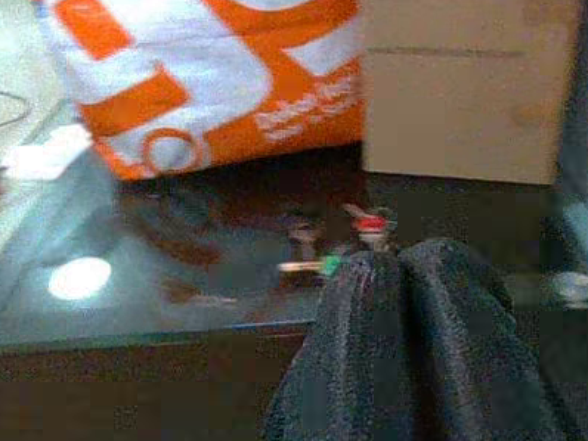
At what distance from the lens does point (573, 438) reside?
0.203 feet

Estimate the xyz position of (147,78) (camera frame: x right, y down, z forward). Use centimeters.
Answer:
(-12.4, -12.1, 52.0)

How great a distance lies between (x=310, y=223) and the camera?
493 mm

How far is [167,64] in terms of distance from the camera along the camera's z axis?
1.679 ft

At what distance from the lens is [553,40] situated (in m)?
0.436

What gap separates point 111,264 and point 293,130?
0.194 meters

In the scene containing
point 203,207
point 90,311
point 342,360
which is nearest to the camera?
point 342,360

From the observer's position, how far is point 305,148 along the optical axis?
22.62 inches

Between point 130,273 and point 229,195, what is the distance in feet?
0.377

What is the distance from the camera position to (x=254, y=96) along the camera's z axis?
1.723 ft

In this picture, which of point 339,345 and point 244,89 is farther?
point 244,89

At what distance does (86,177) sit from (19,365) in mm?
221

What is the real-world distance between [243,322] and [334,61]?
0.241 meters

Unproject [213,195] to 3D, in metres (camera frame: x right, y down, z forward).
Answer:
(-0.071, -0.023, 0.548)

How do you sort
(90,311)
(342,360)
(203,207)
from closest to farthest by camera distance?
1. (342,360)
2. (90,311)
3. (203,207)

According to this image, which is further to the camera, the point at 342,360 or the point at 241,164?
the point at 241,164

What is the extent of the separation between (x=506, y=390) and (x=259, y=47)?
473 millimetres

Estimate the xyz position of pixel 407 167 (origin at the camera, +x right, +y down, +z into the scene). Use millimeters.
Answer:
(103, -48, 531)

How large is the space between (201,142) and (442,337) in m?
0.496

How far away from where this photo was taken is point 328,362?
6.7 cm

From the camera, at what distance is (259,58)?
1.663 feet

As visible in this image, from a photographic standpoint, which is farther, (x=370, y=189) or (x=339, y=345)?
(x=370, y=189)

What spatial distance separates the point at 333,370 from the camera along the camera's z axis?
0.214 ft
